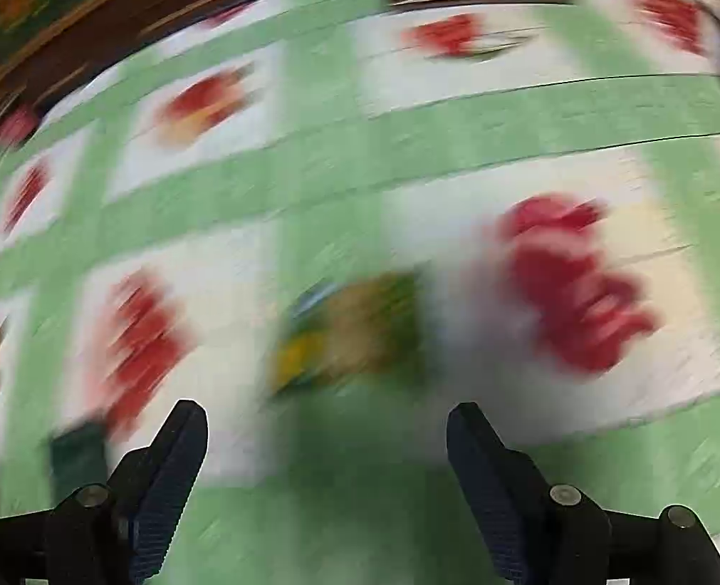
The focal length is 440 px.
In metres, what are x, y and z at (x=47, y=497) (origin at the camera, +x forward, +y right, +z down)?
(0.179, -0.173, 0.117)

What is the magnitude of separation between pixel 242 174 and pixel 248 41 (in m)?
0.177

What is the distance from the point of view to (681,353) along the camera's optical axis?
5.71 inches

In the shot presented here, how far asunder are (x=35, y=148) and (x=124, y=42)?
0.772 m

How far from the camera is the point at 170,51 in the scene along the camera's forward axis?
374 mm

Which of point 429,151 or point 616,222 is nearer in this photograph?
point 616,222

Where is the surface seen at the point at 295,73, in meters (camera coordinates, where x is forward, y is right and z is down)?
(0.288, -0.045, -0.159)

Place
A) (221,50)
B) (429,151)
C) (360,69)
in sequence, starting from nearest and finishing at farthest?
(429,151) < (360,69) < (221,50)

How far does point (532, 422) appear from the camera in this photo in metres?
0.151

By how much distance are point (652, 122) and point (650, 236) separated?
0.085m

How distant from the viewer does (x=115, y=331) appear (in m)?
0.218

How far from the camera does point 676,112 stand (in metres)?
0.198

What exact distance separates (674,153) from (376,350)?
19.5cm

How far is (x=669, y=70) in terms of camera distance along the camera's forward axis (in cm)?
21.4

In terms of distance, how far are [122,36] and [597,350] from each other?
1239 millimetres

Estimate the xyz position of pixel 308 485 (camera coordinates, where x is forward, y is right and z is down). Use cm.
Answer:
(15.9, -1.9, 7.6)

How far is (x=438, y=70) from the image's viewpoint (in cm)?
25.4

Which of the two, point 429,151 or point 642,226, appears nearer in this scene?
point 642,226

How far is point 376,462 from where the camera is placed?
158 millimetres

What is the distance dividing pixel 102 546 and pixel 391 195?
19.2cm

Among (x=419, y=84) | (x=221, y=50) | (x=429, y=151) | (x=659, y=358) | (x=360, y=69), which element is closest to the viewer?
(x=659, y=358)

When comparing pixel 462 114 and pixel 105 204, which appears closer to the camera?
pixel 462 114

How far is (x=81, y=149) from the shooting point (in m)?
0.332
